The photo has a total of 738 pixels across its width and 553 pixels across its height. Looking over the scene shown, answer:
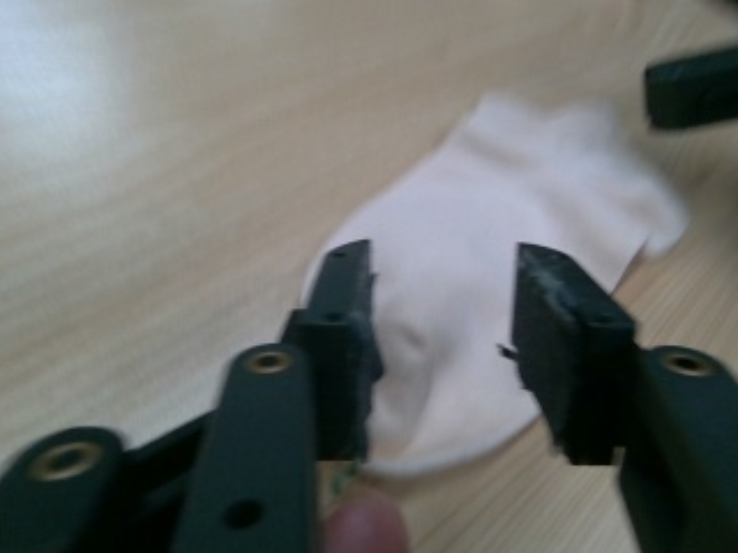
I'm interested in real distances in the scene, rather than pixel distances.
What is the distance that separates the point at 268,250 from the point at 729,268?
0.594ft

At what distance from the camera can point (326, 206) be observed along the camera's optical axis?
160mm

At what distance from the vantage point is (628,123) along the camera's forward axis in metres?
0.243

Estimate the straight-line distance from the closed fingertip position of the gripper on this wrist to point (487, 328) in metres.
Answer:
0.040

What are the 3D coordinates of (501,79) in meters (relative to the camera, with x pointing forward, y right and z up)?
(0.235, 0.063, 0.094)

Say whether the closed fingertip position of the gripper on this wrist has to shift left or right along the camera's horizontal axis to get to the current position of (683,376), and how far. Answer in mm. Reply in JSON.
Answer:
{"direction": "right", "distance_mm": 26}

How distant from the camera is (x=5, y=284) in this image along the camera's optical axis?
121mm

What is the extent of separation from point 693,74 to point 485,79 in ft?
0.280

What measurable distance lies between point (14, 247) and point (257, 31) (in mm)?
131

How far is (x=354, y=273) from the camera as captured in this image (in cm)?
9.2

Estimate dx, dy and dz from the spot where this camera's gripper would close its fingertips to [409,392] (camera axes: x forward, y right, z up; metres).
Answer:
(0.016, -0.005, -0.022)

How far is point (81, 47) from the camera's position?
0.176m

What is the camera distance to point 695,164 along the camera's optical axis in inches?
9.29

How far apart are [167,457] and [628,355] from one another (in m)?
0.066

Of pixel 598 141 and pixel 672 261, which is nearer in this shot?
pixel 672 261

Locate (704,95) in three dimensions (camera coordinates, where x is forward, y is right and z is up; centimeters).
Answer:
(18.7, 13.0, 7.0)

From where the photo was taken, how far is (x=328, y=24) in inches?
8.86

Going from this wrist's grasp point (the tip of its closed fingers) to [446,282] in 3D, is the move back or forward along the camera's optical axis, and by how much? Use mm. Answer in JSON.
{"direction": "forward", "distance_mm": 40}

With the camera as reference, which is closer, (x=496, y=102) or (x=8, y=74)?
(x=8, y=74)

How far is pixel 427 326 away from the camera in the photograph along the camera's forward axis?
5.60 inches

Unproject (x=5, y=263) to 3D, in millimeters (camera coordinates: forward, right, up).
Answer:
(124, -87, 3)

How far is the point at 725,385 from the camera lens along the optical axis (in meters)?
0.062

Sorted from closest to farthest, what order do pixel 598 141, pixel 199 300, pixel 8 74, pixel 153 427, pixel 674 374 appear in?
pixel 674 374 < pixel 153 427 < pixel 199 300 < pixel 8 74 < pixel 598 141

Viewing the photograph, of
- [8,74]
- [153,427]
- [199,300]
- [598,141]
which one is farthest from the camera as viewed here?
[598,141]

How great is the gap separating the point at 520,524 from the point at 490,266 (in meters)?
0.077

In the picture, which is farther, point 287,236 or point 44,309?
point 287,236
